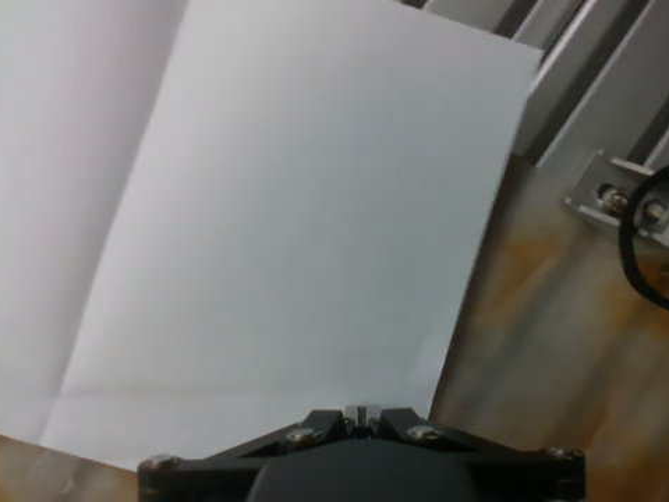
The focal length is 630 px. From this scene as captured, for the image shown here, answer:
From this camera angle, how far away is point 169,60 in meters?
0.266

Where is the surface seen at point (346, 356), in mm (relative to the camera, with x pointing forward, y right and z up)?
(267, 5, -44)

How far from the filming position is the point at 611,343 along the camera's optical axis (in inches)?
10.56

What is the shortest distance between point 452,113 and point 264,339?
12.5cm

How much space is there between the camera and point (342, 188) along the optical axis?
266 millimetres

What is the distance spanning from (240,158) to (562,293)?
14.9 cm

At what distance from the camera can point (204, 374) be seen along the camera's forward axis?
0.266m

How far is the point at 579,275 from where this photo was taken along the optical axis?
0.268m

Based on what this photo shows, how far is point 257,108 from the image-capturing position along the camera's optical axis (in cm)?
26.6

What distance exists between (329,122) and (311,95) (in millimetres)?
13

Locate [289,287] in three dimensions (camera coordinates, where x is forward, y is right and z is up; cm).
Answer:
(26.6, -1.9, -1.6)

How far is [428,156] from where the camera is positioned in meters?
0.267

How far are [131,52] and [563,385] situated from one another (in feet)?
0.754

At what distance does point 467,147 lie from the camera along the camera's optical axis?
0.877 feet

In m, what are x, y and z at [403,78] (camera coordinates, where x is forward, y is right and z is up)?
(0.267, 0.030, 0.074)

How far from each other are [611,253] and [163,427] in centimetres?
20.3

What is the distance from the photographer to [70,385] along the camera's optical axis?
0.266m

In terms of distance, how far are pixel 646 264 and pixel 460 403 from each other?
3.84 inches
